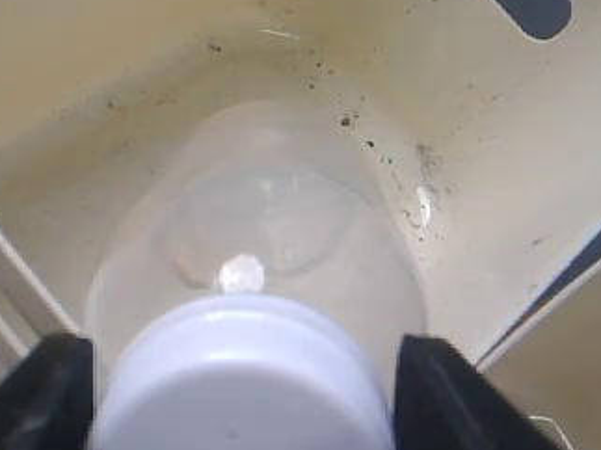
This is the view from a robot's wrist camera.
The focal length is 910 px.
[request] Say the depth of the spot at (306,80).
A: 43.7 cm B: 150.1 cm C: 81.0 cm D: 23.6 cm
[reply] A
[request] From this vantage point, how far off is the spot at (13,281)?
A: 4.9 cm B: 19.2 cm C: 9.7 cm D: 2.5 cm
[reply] B
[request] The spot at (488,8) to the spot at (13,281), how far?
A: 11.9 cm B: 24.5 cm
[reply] B
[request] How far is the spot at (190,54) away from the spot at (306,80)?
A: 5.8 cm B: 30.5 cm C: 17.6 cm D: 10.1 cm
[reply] A
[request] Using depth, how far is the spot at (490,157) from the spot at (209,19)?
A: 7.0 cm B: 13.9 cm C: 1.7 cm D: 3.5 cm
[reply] B
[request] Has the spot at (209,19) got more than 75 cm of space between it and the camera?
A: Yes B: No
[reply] B
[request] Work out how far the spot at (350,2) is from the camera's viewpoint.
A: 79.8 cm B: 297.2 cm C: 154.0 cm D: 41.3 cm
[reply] D
